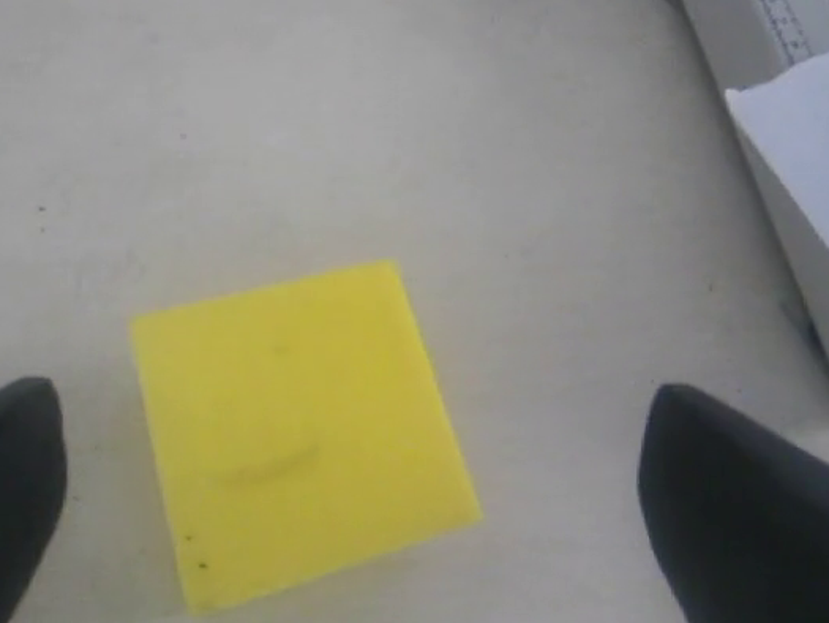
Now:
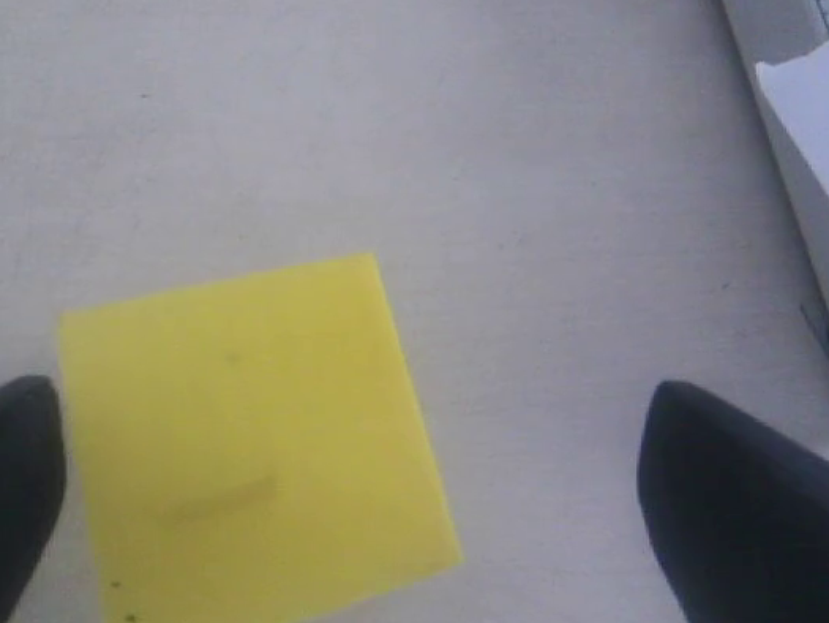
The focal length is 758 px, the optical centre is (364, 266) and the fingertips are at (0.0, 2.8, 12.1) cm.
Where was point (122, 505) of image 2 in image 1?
[191, 472]
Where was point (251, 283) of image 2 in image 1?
[290, 288]
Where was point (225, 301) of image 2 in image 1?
[268, 303]
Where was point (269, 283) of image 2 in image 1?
[305, 287]
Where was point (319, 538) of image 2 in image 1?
[358, 496]
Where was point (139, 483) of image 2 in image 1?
[204, 453]
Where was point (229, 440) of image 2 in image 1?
[277, 417]
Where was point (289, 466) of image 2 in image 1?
[328, 438]
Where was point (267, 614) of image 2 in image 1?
[317, 559]
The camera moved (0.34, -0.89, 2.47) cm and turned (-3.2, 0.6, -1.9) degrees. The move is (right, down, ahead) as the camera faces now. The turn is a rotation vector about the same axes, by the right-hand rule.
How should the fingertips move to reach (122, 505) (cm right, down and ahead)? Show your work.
Match in image 1: (191, 472)
Lens distortion: small
Corrected for the turn = (191, 472) rotated by (3.2, -0.6, 1.9) degrees = (179, 422)
Parallax in y = 422 - 505 = -83 px
Pixels from centre = 422 - 266 = 156 px
Depth = (focal length * move down - pixels from centre * move ahead) / parallax = (758 * (-0.89) - 156 * 2.47) / (-83) = (-674.62 - 385.32) / (-83) = -1059.94 / (-83) = 12.8 cm
Right of the camera = (x - centre x) * depth / focal length = (122 - 364) * 12.8 / 758 = -4.1 cm
Down from the camera = (y - centre y) * depth / focal length = (505 - 266) * 12.8 / 758 = 4.0 cm
From the fingertips = (right, down, depth) - fingertips = (-4.1, 4.0, 12.8) - (0.0, 2.8, 12.1) = (-4.1, 1.2, 0.7) cm
Between the fingers? maybe
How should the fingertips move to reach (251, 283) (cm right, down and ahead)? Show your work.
Match in image 1: (290, 288)
Lens distortion: small
Corrected for the turn = (290, 288) rotated by (3.2, -0.6, 1.9) degrees = (282, 243)
Parallax in y = 243 - 283 = -40 px
Pixels from centre = 243 - 266 = -23 px
Depth = (focal length * move down - pixels from centre * move ahead) / parallax = (758 * (-0.89) - (-23) * 2.47) / (-40) = (-674.62 - (-56.81)) / (-40) = -617.81 / (-40) = 15.4 cm
Right of the camera = (x - centre x) * depth / focal length = (251 - 364) * 15.4 / 758 = -2.3 cm
Down from the camera = (y - centre y) * depth / focal length = (283 - 266) * 15.4 / 758 = 0.3 cm
From the fingertips = (right, down, depth) - fingertips = (-2.3, 0.3, 15.4) - (0.0, 2.8, 12.1) = (-2.3, -2.5, 3.3) cm
Between the fingers? no
